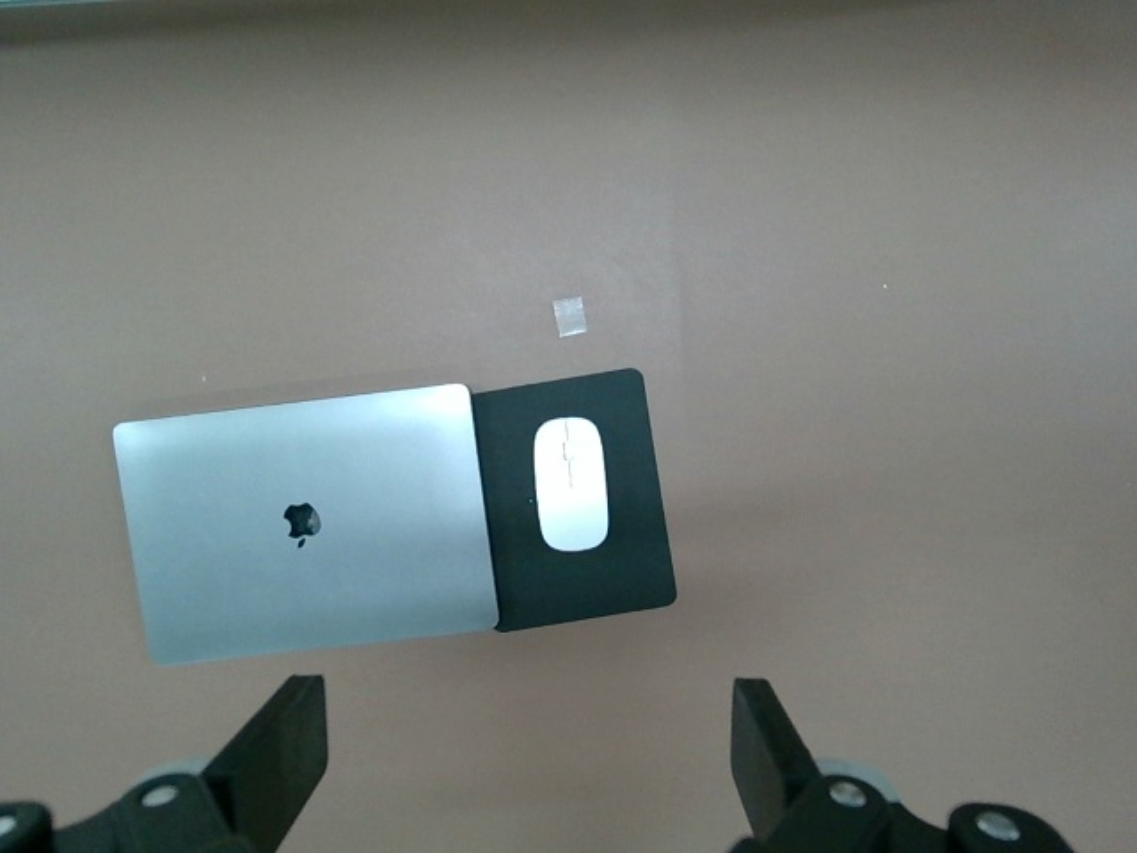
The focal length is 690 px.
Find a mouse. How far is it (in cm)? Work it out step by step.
Pixel: (571, 478)
Opposite edges: (565, 419), (577, 551)
Apparent span = sqrt((577 - 565)**2 + (551 - 419)**2) = 133 px
True span ~ 11.4 cm
Distance = focal length * true span / apparent span = 690 * 11.4 / 133 = 59.1 cm
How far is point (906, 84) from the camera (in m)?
0.563
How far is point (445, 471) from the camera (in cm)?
57.3
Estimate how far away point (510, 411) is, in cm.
58.0
